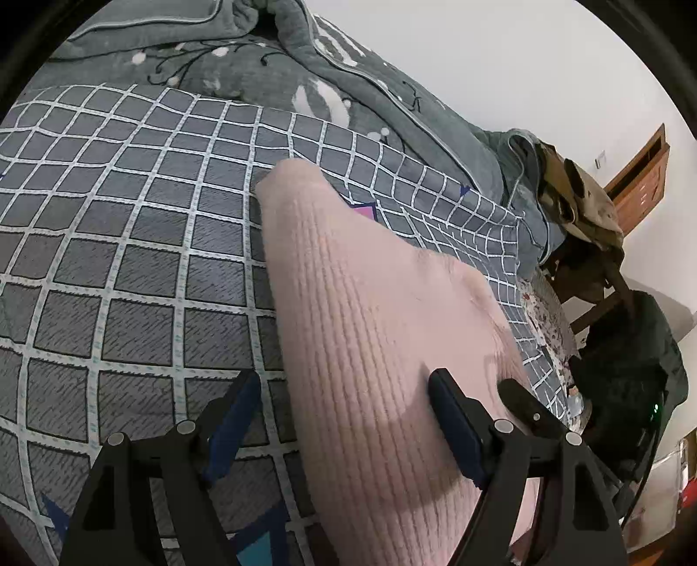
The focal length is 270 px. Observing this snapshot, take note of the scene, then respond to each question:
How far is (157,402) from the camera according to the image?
9.2 centimetres

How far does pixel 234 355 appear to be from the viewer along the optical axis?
0.128 m

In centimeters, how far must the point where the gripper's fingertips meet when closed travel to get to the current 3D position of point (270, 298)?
6.6

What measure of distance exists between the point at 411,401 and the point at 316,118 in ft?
1.104

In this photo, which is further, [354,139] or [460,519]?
[354,139]

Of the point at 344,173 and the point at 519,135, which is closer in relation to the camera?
the point at 344,173

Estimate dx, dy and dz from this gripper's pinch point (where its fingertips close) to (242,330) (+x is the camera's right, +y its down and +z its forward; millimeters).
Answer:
(-55, -19, 9)

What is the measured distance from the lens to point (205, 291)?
0.453 feet

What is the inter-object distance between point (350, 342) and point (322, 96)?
338 millimetres

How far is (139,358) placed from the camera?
0.317 feet

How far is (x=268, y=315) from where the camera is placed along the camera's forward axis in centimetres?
15.4

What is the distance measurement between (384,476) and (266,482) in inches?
2.24

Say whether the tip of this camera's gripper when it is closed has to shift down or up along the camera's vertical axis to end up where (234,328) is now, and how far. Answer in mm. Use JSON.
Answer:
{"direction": "up", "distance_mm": 21}

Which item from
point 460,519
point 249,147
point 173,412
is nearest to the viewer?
point 460,519

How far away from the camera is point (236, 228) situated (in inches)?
6.90

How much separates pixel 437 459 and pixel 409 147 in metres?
0.419

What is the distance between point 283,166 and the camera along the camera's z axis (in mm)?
181

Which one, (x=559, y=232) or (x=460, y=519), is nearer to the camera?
(x=460, y=519)

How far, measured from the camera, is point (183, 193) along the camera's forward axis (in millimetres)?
163

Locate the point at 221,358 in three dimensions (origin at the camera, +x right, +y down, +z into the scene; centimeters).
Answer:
(-6.2, 2.8, 12.3)

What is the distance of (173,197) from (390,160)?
29.2 cm

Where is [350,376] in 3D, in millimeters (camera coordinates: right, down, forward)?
(2, 28, 101)

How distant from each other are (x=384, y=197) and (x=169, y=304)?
12.02 inches

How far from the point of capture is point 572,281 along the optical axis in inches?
25.58

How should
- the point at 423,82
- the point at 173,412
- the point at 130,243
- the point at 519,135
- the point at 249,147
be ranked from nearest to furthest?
1. the point at 173,412
2. the point at 130,243
3. the point at 249,147
4. the point at 519,135
5. the point at 423,82

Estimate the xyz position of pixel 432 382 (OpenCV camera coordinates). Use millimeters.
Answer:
(37, 34, 107)

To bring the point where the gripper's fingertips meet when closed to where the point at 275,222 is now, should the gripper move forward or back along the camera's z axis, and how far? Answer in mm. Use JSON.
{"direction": "forward", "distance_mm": 23}
